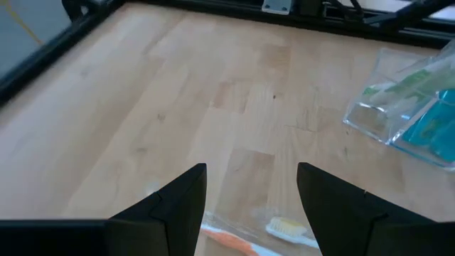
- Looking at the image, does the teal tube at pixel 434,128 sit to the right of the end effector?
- yes
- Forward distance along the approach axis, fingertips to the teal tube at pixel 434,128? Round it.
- The teal tube at pixel 434,128 lies ahead of the gripper tips, along the gripper axis, by 5in.
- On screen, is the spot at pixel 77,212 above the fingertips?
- No.
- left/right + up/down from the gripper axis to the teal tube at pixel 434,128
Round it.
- In the gripper's own frame, pointing the fingers straight at the teal tube at pixel 434,128 calls for a shift of 8in to the right and 1in down.
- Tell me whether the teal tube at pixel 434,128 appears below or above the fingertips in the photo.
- In the photo, the teal tube at pixel 434,128 is above the fingertips.
